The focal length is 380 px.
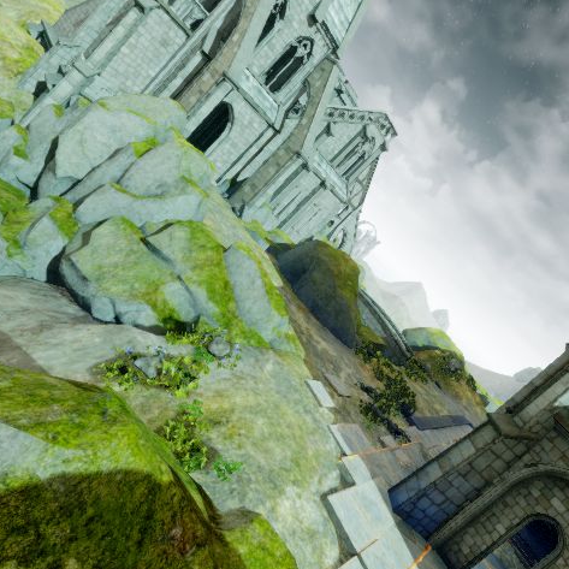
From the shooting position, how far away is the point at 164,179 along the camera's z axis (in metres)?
15.1

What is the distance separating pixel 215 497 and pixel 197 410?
2301 mm

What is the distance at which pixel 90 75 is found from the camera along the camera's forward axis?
64.5ft

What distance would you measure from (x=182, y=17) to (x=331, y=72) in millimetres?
9653

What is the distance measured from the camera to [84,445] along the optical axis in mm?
3398

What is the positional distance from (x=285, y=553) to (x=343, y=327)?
1739 centimetres

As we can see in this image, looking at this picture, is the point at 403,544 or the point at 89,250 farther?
the point at 89,250

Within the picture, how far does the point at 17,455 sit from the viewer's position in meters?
3.27

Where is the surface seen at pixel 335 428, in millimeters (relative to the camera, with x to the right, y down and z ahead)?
(1597, 4282, 11965)

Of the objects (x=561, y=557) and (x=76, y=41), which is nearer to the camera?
(x=561, y=557)

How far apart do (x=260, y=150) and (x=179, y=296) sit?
58.9 feet

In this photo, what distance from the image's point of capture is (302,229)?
36.0m

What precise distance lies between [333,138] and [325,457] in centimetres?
2692

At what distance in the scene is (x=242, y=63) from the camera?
18459 mm

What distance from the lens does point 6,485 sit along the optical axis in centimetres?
316

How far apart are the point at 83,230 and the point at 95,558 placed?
14078mm

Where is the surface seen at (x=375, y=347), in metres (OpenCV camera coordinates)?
(5.72, 3.72, 23.63)

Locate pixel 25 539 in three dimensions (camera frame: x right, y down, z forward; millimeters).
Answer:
(-1701, 1677, 2916)

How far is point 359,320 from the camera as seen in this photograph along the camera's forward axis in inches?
947

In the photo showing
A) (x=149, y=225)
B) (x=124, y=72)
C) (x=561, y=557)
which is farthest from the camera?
(x=124, y=72)

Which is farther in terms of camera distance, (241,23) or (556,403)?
(241,23)

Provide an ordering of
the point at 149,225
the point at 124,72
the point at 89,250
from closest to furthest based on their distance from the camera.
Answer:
1. the point at 89,250
2. the point at 149,225
3. the point at 124,72

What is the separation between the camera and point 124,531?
3.26 meters
